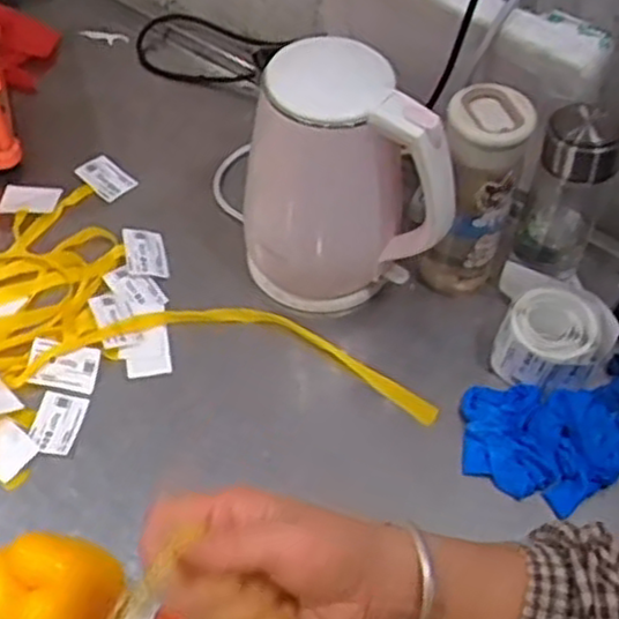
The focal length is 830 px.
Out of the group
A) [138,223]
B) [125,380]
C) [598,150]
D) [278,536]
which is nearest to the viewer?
[278,536]

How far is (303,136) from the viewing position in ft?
2.27

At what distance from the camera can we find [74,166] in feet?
3.01

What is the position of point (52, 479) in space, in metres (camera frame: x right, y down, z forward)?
(-0.215, 0.142, 0.691)

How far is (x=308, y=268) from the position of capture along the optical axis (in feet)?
2.61

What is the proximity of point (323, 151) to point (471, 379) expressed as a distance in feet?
0.82

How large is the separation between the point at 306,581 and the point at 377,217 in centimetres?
41.9

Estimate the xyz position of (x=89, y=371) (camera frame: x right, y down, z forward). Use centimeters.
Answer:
(-19.6, 5.5, 74.2)

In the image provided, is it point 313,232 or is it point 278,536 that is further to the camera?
point 313,232

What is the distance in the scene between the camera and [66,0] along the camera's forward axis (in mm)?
1061

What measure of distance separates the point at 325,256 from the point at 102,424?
0.838ft

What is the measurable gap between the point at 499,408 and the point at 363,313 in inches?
6.28

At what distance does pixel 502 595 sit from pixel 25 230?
0.60 meters

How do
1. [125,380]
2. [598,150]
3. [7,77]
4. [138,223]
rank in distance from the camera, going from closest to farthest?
[598,150]
[125,380]
[138,223]
[7,77]

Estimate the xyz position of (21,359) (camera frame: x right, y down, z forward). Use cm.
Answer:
(-25.6, 4.5, 74.1)

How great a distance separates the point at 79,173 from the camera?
0.90 meters

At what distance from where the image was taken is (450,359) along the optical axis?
0.78 meters

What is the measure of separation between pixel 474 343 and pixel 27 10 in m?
0.70

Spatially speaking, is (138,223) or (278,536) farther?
(138,223)

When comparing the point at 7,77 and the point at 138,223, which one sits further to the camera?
the point at 7,77

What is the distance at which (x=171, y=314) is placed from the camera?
30.71 inches

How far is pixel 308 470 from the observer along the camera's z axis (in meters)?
0.71

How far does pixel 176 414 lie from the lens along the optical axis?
0.72m
